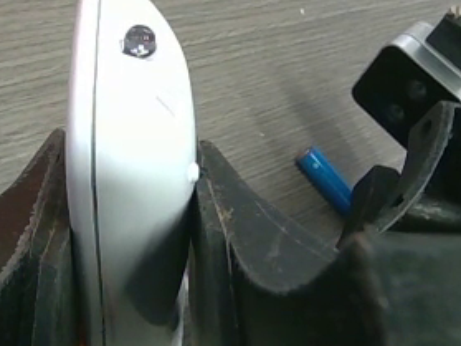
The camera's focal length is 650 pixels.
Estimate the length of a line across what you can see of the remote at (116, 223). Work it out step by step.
Real size ~ 1.9 cm
Edge pixels: (71, 223), (185, 223)
Size in pixels = 185 - 71 = 114 px
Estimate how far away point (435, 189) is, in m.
0.198
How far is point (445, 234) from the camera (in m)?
0.190
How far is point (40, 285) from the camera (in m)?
0.086
